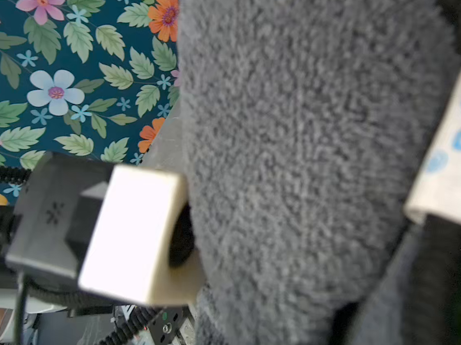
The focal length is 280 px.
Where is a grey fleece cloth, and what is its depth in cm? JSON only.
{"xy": [322, 60], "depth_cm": 4.9}
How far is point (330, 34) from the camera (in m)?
0.048
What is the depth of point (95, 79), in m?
0.575
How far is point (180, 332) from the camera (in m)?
0.401
